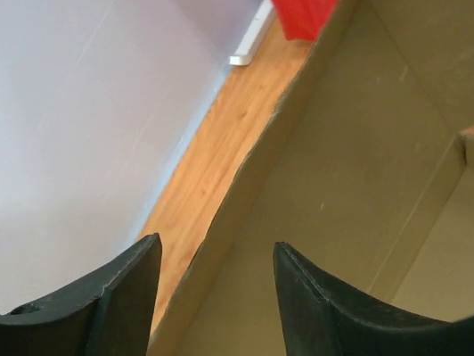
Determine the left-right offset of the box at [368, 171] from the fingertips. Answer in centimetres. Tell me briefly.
11.4 centimetres right, more or less.
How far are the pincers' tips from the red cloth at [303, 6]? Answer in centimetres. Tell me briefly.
About 44.8 centimetres from the red cloth at [303, 6].
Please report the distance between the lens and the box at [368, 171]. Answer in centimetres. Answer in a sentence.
It's 26.4 centimetres away.
